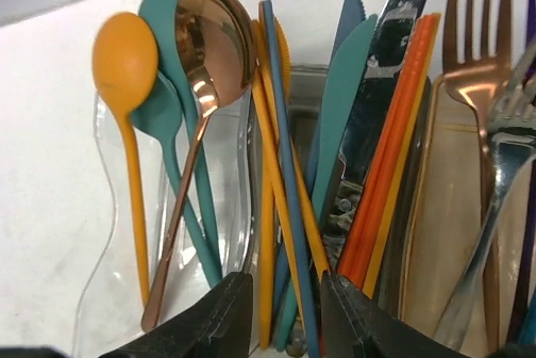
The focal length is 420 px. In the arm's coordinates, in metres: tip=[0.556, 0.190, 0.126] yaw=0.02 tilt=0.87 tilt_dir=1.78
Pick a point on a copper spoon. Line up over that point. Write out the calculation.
Copper spoon: at (207, 44)
Spot straight below the gripper: (309, 258)
Gap right in the picture ≈ -0.033 m
Gap up in the picture ≈ 0.091 m
Picture right, in the arm's axes = (cos(yaw), sin(yaw)) = (cos(0.02), sin(0.02)) = (1.000, 0.020)
Picture up, in the arm's axes = (-sin(yaw), cos(yaw)) = (-0.020, 1.000)
Move = gap right · picture right + gap up · picture up = -0.033 · (1.000, 0.020) + 0.091 · (-0.020, 1.000) = (-0.035, 0.090) m
Target = tip + move = (0.556, 0.190) + (-0.035, 0.090) = (0.521, 0.280) m
Length of the move = √((-0.035)² + 0.090²) = 0.097 m
Lined up to begin with (within 0.02 m)? 0.097 ≥ 0.02, so no
